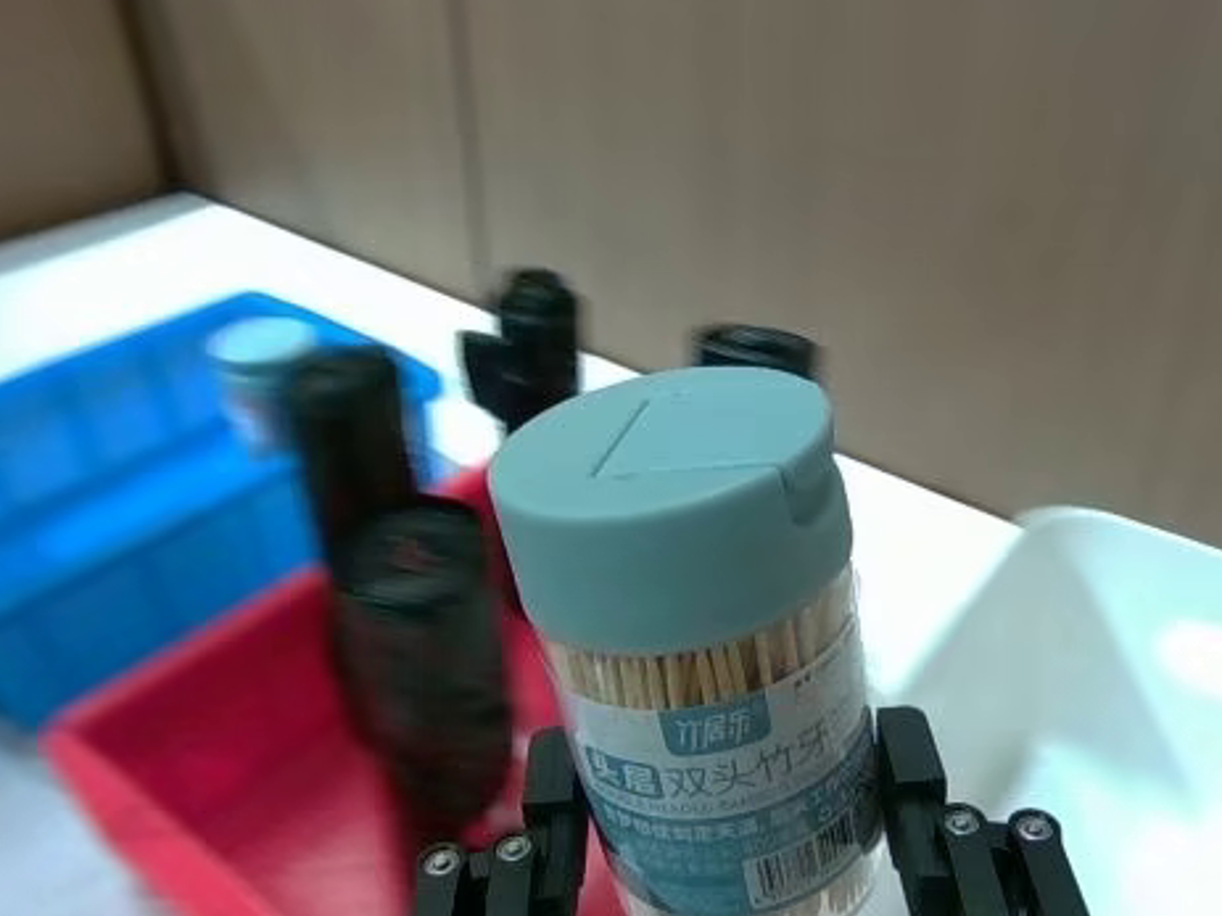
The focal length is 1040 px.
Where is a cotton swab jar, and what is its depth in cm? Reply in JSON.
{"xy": [669, 502], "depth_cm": 11.5}
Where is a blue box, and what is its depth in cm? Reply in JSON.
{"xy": [75, 510], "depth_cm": 54.1}
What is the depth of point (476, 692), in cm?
26.9
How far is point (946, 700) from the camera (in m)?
0.34
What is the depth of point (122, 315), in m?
0.73
